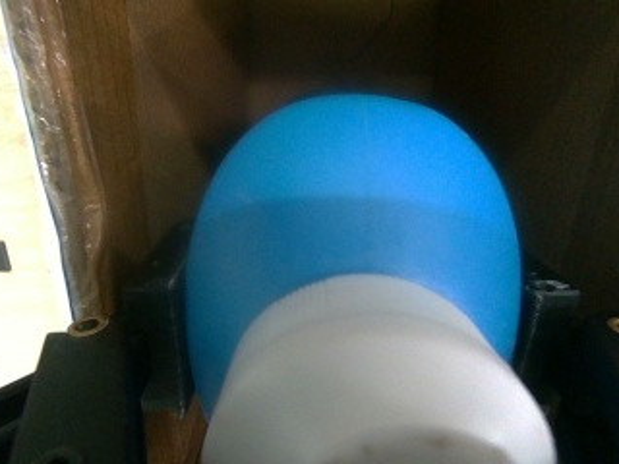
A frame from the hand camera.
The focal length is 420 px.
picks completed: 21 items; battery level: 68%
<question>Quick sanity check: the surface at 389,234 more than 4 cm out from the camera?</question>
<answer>yes</answer>
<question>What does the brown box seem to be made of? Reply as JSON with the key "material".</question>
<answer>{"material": "cardboard"}</answer>
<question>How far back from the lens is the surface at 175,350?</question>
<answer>7.7 cm</answer>
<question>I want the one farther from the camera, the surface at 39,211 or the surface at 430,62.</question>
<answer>the surface at 39,211</answer>
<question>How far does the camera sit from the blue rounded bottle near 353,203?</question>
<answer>7.1 cm</answer>
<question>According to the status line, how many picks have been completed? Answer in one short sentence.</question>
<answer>21 items have been picked.</answer>
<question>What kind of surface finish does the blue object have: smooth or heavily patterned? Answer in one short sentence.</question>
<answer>It has a smooth, plain surface.</answer>
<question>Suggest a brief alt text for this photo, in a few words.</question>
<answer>Gripper holding a blue and white bottle</answer>
